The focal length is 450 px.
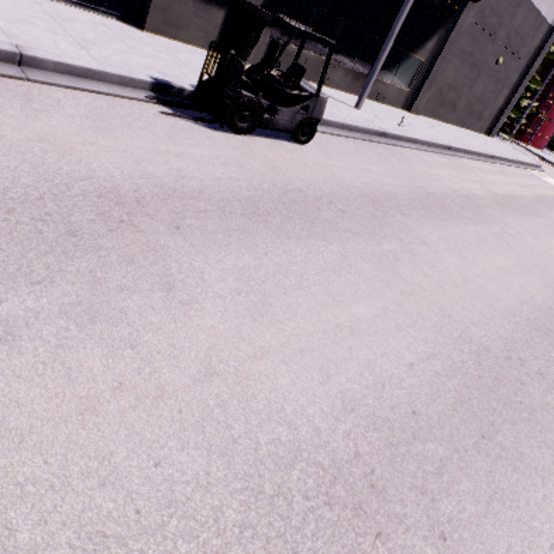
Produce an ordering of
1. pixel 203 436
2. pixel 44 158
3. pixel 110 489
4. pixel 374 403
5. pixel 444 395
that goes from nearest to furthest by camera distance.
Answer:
pixel 110 489 → pixel 203 436 → pixel 374 403 → pixel 444 395 → pixel 44 158

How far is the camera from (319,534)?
9.76 ft

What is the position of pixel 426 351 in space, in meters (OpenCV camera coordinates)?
(1.69, 0.82, 5.00)

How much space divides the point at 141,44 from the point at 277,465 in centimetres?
1000

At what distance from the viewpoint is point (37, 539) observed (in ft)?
8.20

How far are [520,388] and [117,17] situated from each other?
38.9ft

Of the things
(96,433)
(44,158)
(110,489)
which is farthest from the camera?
(44,158)

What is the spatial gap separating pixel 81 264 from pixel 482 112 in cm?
2778

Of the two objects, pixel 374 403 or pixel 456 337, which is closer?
pixel 374 403

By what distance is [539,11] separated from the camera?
22072 mm

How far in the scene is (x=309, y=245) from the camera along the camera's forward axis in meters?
5.97

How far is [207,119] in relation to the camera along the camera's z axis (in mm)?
8218

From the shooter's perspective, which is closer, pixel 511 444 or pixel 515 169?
pixel 511 444

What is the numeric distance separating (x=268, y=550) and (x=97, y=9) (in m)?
12.0

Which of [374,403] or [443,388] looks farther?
[443,388]

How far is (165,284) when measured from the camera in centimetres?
431

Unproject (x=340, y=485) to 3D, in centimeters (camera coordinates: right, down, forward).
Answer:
(47, 142, 329)

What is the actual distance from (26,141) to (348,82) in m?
14.3

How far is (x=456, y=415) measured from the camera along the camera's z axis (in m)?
4.33

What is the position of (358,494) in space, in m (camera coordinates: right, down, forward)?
(0.59, 1.48, 3.29)

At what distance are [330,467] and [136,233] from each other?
2897 millimetres

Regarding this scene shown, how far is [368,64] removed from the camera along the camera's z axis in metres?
17.1

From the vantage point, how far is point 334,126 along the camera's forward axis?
1200cm
